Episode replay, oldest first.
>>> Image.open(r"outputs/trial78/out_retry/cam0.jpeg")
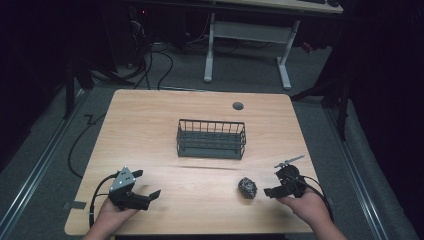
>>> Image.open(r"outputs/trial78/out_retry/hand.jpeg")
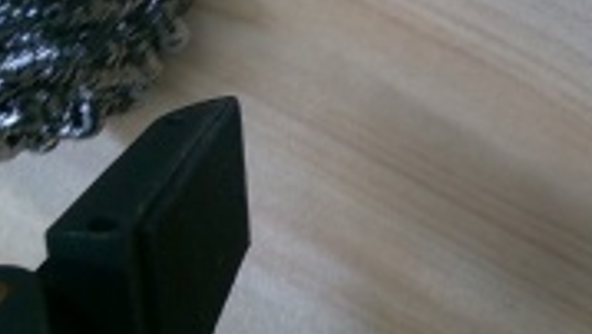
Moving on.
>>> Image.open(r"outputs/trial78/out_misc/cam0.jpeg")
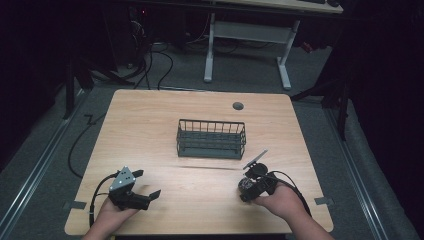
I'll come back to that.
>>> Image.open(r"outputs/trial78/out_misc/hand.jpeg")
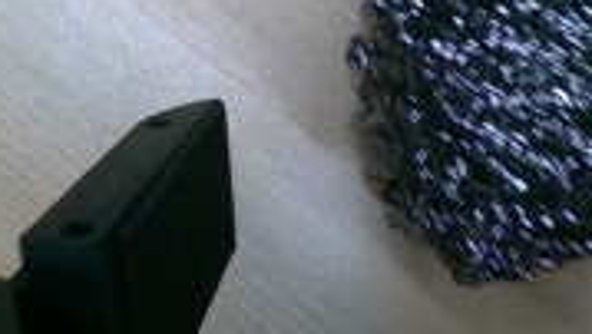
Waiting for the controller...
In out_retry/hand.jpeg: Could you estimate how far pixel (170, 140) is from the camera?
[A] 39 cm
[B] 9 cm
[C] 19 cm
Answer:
[B] 9 cm
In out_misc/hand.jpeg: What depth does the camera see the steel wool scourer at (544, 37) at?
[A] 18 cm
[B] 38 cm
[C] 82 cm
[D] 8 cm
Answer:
[D] 8 cm
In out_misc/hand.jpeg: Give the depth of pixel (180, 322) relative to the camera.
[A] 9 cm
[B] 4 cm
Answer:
[A] 9 cm
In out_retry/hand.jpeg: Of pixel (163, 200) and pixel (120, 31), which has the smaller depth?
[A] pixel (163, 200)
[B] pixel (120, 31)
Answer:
[A] pixel (163, 200)
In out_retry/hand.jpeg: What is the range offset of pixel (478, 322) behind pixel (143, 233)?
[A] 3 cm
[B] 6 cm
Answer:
[B] 6 cm
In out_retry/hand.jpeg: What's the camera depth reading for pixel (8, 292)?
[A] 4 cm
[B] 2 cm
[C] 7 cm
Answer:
[C] 7 cm
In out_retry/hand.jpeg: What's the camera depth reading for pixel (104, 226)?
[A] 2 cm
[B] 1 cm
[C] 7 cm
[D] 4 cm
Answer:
[C] 7 cm
